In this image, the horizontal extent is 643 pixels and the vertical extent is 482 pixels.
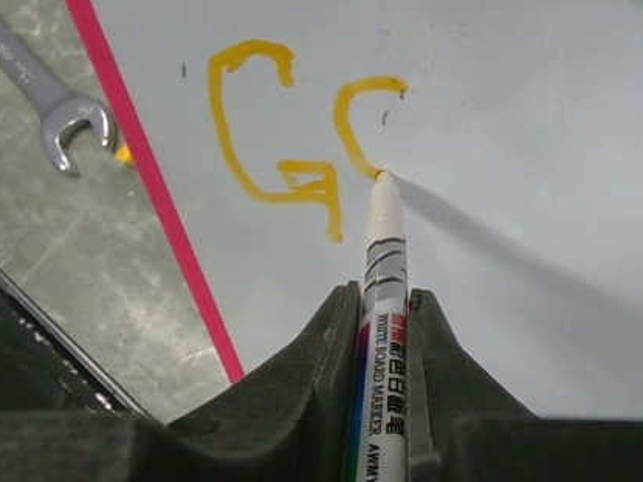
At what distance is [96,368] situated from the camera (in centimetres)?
38.0

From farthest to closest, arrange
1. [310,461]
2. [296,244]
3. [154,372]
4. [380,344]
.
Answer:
[154,372]
[296,244]
[380,344]
[310,461]

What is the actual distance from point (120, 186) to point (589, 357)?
28.0 cm

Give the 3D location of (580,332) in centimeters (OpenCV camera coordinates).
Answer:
(7.9, 2.8, 19.8)

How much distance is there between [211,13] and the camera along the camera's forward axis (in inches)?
6.37

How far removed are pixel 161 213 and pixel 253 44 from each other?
6.2cm

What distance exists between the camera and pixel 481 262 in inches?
7.44

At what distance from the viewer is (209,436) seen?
71 mm

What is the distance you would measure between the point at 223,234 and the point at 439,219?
64 mm

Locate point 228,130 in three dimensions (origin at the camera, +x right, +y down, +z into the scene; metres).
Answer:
(-0.024, -0.029, 0.180)

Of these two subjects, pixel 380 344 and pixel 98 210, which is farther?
pixel 98 210

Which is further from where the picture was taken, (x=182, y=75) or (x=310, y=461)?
(x=182, y=75)

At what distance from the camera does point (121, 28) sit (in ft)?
0.555

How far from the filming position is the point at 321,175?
18.2 cm

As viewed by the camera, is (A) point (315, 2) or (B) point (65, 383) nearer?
(A) point (315, 2)

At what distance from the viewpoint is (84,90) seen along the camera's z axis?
0.409 m

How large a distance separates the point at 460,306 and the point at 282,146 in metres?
0.072

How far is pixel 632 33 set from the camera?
0.465 feet

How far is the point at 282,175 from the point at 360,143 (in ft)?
0.081

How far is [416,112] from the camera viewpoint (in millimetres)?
165

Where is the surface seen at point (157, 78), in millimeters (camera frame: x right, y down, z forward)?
(-41, -41, 175)

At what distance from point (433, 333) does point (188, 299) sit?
277mm

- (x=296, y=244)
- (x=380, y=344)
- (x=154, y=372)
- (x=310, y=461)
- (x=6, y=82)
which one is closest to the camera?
(x=310, y=461)
